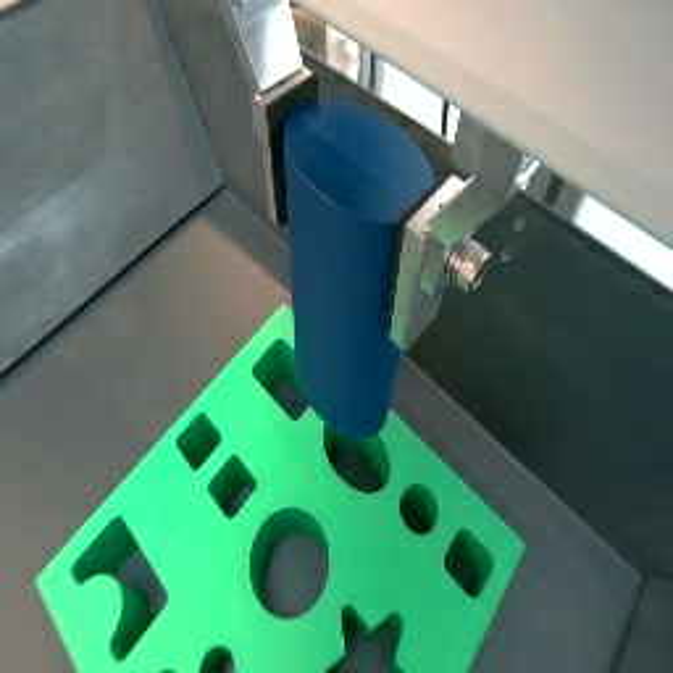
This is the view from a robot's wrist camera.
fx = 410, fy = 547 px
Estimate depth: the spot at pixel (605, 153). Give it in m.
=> 0.062 m
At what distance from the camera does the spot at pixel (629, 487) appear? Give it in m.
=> 0.289 m
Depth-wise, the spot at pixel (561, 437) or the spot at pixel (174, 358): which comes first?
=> The spot at pixel (561, 437)
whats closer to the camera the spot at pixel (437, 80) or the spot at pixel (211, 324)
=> The spot at pixel (437, 80)
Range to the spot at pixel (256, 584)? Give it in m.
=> 0.282 m
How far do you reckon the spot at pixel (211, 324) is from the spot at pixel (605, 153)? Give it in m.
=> 0.384 m
